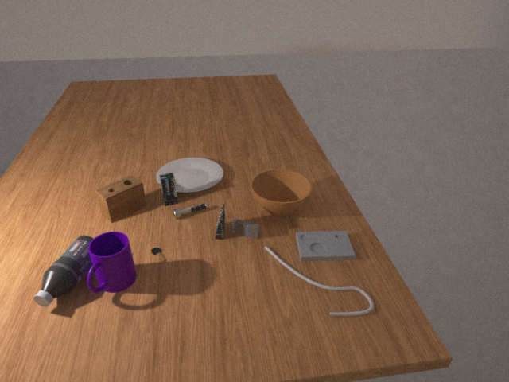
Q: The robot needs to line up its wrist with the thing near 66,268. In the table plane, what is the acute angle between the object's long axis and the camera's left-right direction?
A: approximately 76 deg
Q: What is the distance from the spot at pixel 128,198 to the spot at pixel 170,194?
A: approximately 10.5 centimeters
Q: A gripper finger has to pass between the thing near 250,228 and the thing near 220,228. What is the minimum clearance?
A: approximately 1.9 centimeters
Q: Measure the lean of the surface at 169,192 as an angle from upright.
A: approximately 0 deg
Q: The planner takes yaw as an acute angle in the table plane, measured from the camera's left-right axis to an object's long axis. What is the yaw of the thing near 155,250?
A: approximately 52 deg
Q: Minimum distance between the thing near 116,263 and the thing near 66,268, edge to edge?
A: approximately 1.8 centimeters
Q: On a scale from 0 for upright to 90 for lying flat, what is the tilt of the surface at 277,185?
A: approximately 32 deg
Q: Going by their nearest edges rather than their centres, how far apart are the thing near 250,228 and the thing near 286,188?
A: approximately 5.3 centimeters
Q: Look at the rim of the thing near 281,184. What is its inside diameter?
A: approximately 14.8 centimeters
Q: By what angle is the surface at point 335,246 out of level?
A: approximately 0 deg
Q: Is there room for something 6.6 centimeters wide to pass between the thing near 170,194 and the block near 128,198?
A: no
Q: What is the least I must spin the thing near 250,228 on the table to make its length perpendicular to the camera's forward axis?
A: approximately 19 deg
